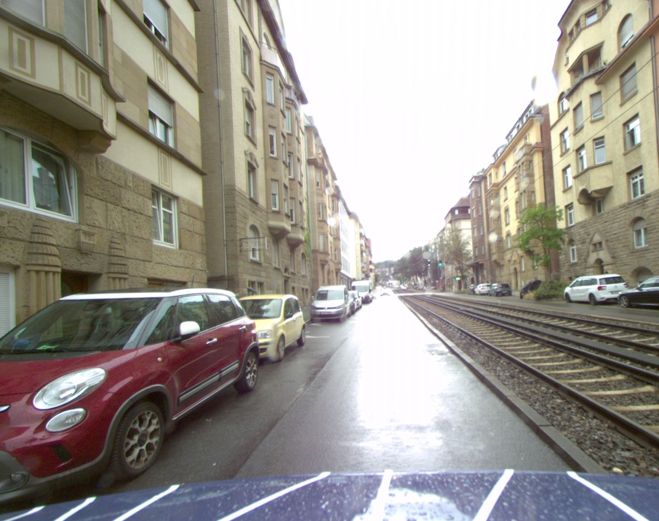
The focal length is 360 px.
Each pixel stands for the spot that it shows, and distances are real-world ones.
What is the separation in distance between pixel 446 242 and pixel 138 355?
195 ft

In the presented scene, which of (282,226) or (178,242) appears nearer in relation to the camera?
(178,242)

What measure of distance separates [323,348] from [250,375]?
4.75m

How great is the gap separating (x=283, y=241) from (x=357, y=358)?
16.7 m

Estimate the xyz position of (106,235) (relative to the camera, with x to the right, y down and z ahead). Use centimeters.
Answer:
(-530, -54, 990)

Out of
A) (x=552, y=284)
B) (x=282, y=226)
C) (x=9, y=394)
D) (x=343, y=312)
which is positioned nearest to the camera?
(x=9, y=394)

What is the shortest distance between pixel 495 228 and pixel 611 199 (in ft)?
81.2

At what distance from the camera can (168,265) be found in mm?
12173

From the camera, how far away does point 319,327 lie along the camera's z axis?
16292mm

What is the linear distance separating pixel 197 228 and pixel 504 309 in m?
16.5

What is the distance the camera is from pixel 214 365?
4726 millimetres

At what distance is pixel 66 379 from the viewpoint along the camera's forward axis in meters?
3.27

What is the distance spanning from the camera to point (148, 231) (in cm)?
1149

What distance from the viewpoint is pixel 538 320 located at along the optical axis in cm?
1388

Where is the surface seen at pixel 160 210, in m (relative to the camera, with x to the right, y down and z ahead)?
(-5.13, -1.50, 12.52)

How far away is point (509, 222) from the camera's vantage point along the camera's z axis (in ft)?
147

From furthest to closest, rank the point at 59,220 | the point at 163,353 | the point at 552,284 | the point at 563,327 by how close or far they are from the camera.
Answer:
the point at 552,284, the point at 563,327, the point at 59,220, the point at 163,353

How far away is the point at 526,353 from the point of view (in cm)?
796

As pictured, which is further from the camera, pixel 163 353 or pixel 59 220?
pixel 59 220

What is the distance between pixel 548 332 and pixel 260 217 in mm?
15575

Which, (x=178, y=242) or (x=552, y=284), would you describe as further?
(x=552, y=284)

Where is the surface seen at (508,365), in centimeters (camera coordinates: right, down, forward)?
(358, 207, 646)

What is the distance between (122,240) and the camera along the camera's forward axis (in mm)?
10411
